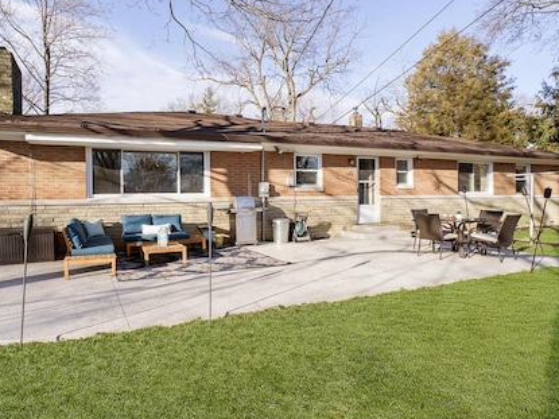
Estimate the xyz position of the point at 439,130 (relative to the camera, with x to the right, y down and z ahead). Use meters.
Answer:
(11.68, -5.91, 29.36)

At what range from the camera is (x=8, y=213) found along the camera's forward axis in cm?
846

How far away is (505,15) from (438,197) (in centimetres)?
1108

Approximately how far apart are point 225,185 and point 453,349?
27.0 feet

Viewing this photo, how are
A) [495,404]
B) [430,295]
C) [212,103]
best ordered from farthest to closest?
[212,103]
[430,295]
[495,404]

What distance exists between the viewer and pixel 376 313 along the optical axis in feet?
16.9

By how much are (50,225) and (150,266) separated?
321 cm

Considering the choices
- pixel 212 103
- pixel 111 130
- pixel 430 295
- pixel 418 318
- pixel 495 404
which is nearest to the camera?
pixel 495 404

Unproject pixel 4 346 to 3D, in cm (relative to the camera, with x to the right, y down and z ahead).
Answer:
(-285, 142, 364)

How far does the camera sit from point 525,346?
4210 millimetres

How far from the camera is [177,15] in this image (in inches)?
244

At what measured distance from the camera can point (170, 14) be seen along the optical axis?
6176 millimetres

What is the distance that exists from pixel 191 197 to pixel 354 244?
4896mm

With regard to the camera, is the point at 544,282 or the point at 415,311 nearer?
the point at 415,311

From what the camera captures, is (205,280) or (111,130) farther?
(111,130)

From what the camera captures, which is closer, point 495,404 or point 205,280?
point 495,404

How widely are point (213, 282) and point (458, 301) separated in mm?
3852

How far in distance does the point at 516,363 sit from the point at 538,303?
245 centimetres

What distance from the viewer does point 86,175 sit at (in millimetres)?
9311

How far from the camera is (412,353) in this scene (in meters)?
3.94

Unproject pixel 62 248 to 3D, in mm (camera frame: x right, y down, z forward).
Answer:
(-5351, 964, 8774)

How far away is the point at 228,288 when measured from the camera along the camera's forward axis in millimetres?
6197

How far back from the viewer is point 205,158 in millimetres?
10960
